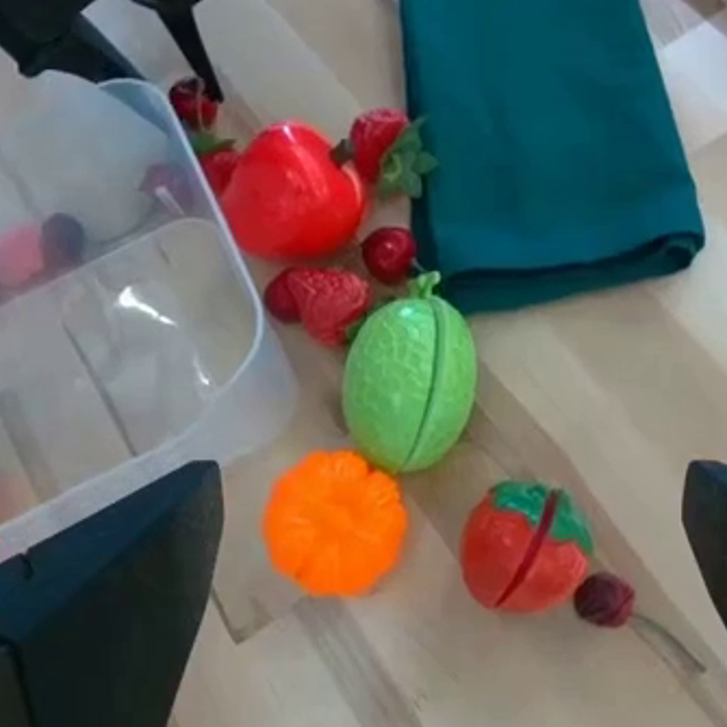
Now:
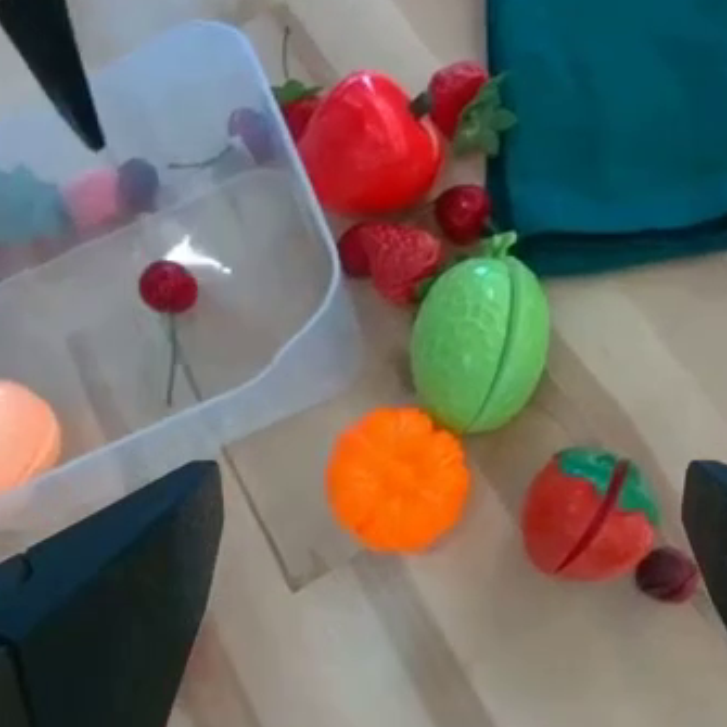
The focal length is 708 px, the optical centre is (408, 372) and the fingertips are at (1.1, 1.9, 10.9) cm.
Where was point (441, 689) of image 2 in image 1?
out of view
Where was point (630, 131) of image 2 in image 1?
[546, 169]
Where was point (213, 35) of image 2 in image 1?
[128, 92]
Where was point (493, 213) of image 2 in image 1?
[419, 253]
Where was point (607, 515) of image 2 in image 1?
[540, 546]
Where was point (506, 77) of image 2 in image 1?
[425, 120]
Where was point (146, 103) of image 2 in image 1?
[65, 159]
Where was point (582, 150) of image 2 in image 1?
[502, 189]
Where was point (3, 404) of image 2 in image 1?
out of view
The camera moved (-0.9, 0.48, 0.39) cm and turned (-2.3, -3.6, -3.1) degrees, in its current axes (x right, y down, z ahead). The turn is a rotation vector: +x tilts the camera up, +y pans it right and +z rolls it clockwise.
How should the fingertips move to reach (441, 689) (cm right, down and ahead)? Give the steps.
Match in image 1: out of view, so can't triangulate
Depth by eye ≈ 25.5 cm
Right of the camera = (x - centre x) * depth / focal length = (441 - 408) * 25.5 / 708 = 1.2 cm
Down from the camera = (y - centre y) * depth / focal length = (689 - 372) * 25.5 / 708 = 11.4 cm
Offset = (right, down, depth) - fingertips = (1.2, 11.4, 25.5) - (1.1, 1.9, 10.9) = (0.1, 9.5, 14.6) cm
Would closing now pinch that exact spot? no
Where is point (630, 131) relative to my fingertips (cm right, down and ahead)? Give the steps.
Match in image 1: (546, 169)
Lens distortion: small
Corrected for the turn = (546, 169) rotated by (2.3, 3.6, 3.1) degrees = (607, 144)
Disparity in x = 607 - 630 = -23 px
Pixels from centre = 607 - 408 = 199 px
Depth = (focal length * move right - pixels from centre * move ahead) / disparity = (708 * (-0.9) - 199 * 0.39) / (-23) = (-637.2 - 77.61) / (-23) = -714.81 / (-23) = 31.1 cm
Right of the camera = (x - centre x) * depth / focal length = (630 - 408) * 31.1 / 708 = 9.8 cm
Down from the camera = (y - centre y) * depth / focal length = (131 - 372) * 31.1 / 708 = -10.6 cm
Offset = (right, down, depth) - fingertips = (9.8, -10.6, 31.1) - (1.1, 1.9, 10.9) = (8.7, -12.5, 20.2) cm
Would closing now pinch that exact spot? no
